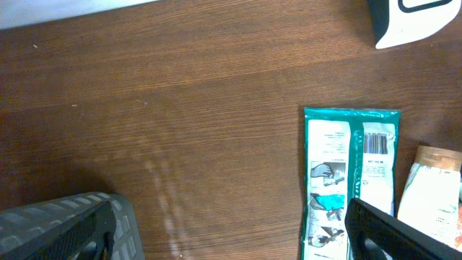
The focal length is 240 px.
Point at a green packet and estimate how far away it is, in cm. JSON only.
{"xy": [351, 136], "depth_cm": 34.6}
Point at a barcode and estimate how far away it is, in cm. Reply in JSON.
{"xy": [374, 138], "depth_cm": 34.4}
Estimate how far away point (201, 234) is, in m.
0.374
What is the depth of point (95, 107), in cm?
39.4
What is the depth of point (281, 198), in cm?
36.7
